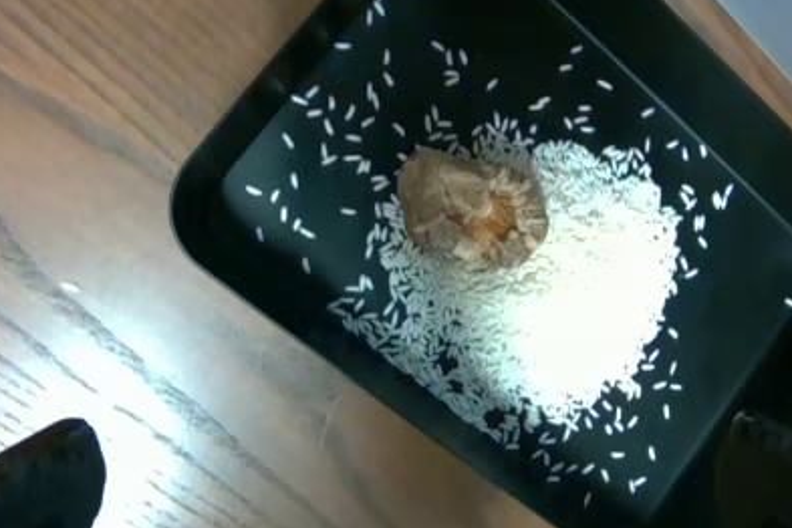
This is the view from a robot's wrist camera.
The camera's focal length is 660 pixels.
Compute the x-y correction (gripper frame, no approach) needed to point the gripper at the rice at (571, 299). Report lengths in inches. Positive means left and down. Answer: [-2.8, 3.5]
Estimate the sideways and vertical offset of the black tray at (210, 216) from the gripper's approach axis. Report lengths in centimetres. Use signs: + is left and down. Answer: [7.8, 4.0]
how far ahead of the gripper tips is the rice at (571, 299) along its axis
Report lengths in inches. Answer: 6.9
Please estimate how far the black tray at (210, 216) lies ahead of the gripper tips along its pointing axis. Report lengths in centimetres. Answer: 15.9
